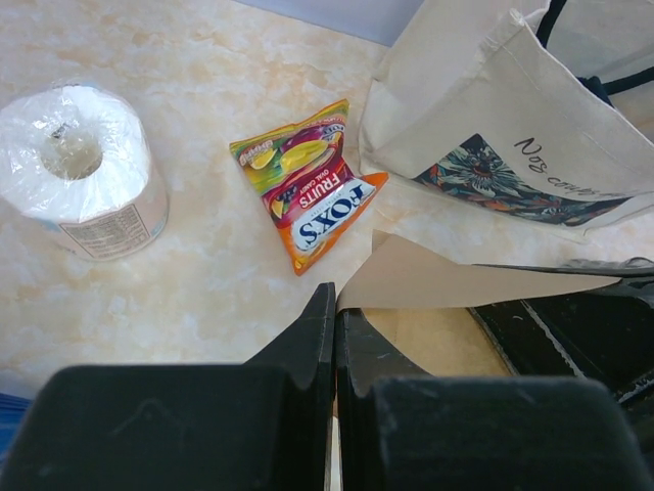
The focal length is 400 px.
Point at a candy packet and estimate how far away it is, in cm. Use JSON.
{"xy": [312, 194], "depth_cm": 37.5}
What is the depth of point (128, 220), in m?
0.30
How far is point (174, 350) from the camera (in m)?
0.36
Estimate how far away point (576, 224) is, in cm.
48.8
